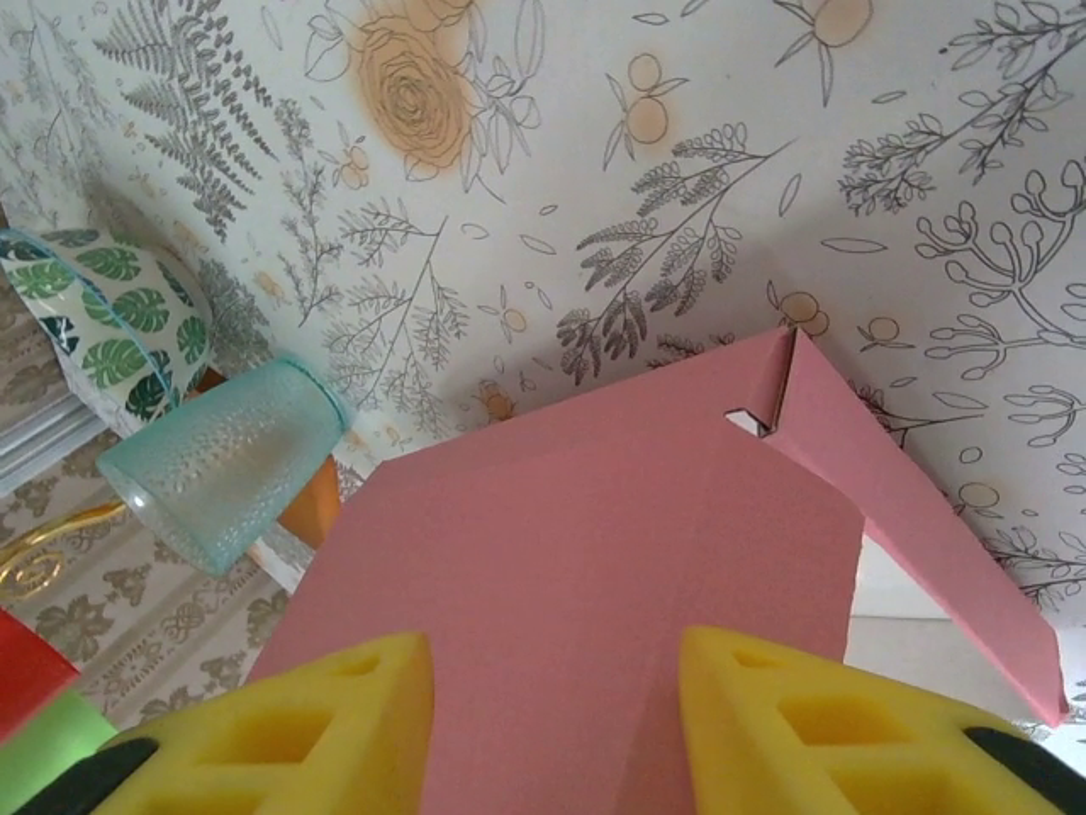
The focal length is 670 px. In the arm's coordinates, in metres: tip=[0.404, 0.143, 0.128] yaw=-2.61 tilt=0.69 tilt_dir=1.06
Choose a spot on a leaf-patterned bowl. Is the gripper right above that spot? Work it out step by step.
Leaf-patterned bowl: at (119, 304)
Where the gripper would land: (747, 388)
Error right in the image: about -0.282 m
Error up in the image: about -0.081 m (measured parallel to the ground, though from here the point appears above the landing spot)
Image right, in the arm's axes = (cos(yaw), sin(yaw)) = (cos(-2.61), sin(-2.61)) = (-0.862, -0.507)
Image up, in the arm's axes = (-sin(yaw), cos(yaw)) = (0.507, -0.862)
Move = error right * image right + error up * image up = -0.282 * (-0.862, -0.507) + (-0.081) * (0.507, -0.862) = (0.202, 0.213) m
Goal = tip + move = (0.404, 0.143) + (0.202, 0.213) = (0.606, 0.356) m
Length of the move = sqrt(0.202^2 + 0.213^2) = 0.294 m
Lined up (within 0.02 m)? 0.294 >= 0.02, so no
